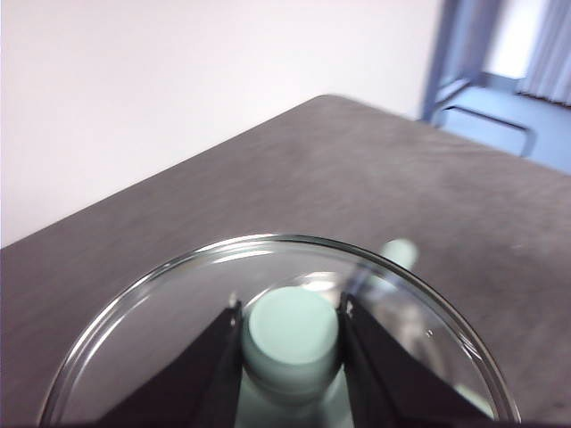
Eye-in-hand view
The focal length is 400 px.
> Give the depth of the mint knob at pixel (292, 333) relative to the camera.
Maybe 11.1 cm.
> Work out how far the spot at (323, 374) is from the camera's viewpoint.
Somewhere near 10.8 cm.
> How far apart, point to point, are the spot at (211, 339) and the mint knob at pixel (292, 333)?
Best guess: 2.5 cm.
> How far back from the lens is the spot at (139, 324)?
Approximately 16.4 cm.
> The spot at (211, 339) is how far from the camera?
It's roughly 9.4 cm from the lens.
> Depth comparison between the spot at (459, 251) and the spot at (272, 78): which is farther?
The more distant is the spot at (272, 78).
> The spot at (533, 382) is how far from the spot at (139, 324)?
It comes to 43.1 cm.
